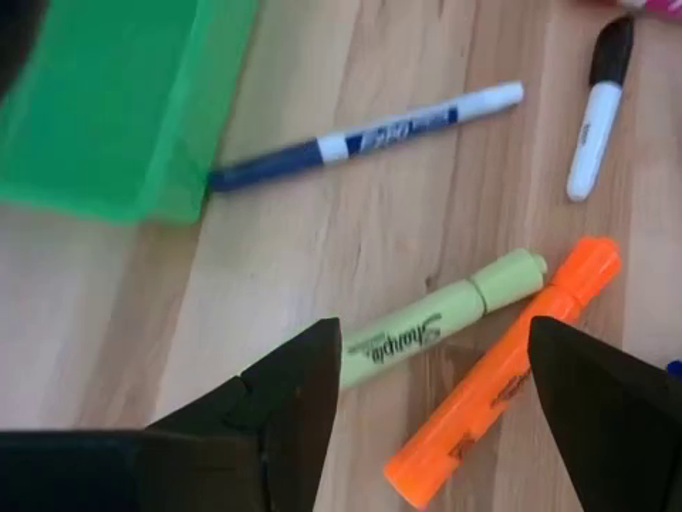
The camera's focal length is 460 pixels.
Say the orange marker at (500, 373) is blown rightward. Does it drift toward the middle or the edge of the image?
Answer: the edge
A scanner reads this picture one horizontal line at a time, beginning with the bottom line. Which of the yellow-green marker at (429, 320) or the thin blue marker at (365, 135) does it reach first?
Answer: the yellow-green marker
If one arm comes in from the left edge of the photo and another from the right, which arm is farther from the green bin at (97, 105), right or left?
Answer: right
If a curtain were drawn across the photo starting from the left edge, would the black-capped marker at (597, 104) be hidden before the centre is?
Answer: no
